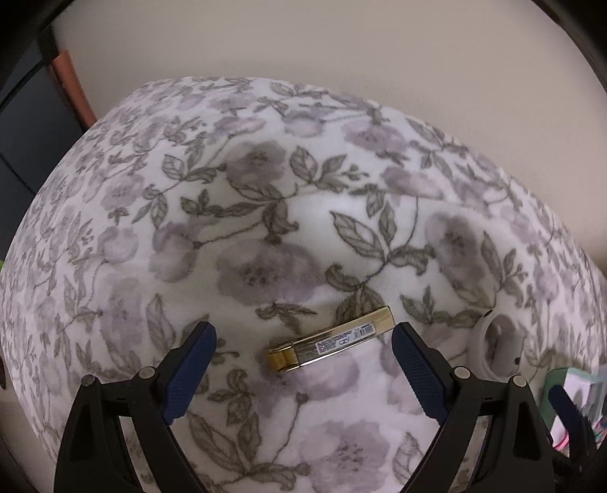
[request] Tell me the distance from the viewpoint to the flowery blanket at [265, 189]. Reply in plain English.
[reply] From the viewpoint of this photo, the flowery blanket at [265, 189] is 20.2 cm away.
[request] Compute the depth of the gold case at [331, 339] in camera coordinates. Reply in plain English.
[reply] The camera depth at the gold case at [331, 339] is 13.3 cm.
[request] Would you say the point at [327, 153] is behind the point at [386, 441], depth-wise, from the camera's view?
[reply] yes
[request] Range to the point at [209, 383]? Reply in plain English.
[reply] The depth of the point at [209, 383] is 13.8 cm.
